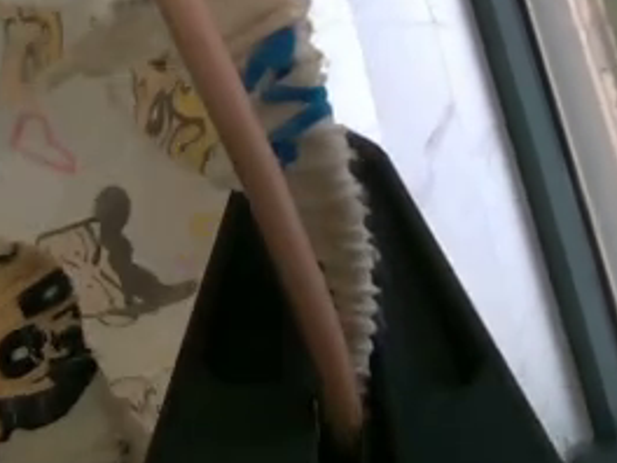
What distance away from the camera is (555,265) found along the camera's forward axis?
911 millimetres

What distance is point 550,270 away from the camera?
0.92 metres

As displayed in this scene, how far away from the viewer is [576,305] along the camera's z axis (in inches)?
35.36

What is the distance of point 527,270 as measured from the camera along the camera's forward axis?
2.986ft

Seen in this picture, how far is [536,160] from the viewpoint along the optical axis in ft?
3.00
